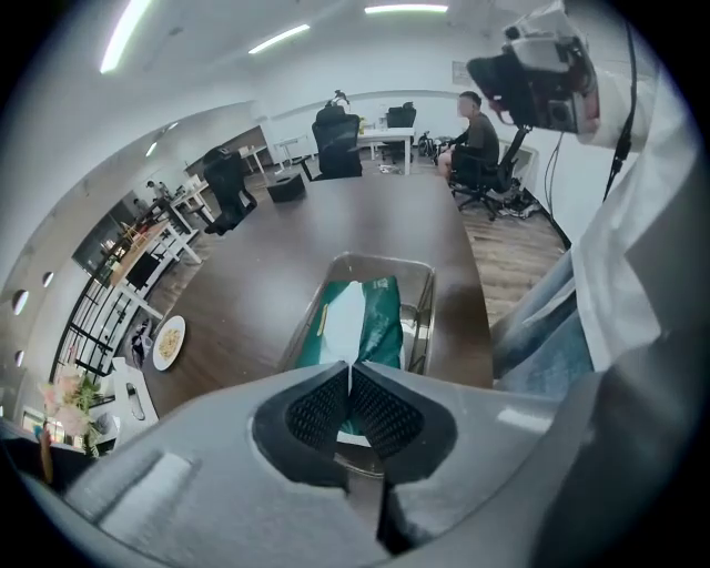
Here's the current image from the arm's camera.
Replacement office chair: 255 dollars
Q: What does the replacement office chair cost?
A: 255 dollars
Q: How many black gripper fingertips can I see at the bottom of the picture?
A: Two
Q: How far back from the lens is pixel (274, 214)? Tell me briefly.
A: Looks like 22.7 in.
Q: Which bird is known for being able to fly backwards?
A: The hummingbird
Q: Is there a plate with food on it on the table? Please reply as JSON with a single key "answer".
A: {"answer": "yes"}
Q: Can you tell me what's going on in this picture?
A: A gripper is held over a dark table with a green and white item in a tray, in an office-like room where a person sits in the background.
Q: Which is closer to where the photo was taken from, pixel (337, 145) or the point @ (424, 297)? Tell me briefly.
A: The point @ (424, 297) is the nearer one.
